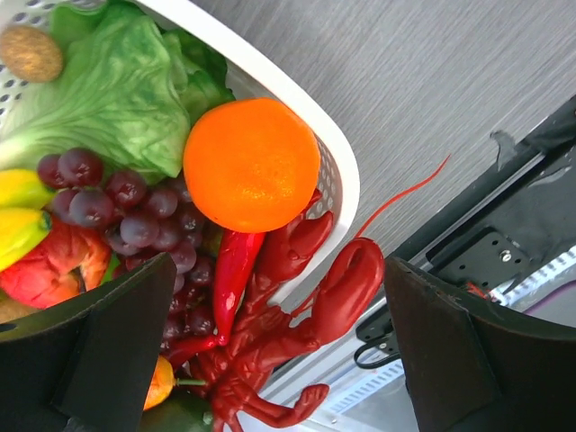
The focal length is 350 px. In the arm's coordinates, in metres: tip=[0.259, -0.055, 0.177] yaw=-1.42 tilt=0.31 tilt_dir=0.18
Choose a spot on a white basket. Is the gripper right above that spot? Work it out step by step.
White basket: at (346, 193)
Going straight down, the gripper lands at: (282, 209)
Gap right in the picture ≈ 0.041 m
Gap up in the picture ≈ -0.011 m (measured in the arm's xy plane; from this camera angle, the point appears above the landing spot)
Picture right, in the arm's axes = (cos(yaw), sin(yaw)) = (cos(-1.42), sin(-1.42)) = (0.150, -0.989)
Picture up, in the arm's axes = (-sin(yaw), cos(yaw)) = (0.989, 0.150)
Move = gap right × picture right + gap up × picture up = 0.041 × (0.150, -0.989) + (-0.011) × (0.989, 0.150) = (-0.005, -0.042) m
Target = tip + move = (0.259, -0.055) + (-0.005, -0.042) = (0.254, -0.097) m
Distance to move = √((-0.005)² + (-0.042)²) = 0.042 m
Lined up (within 0.02 m)? 0.042 ≥ 0.02, so no
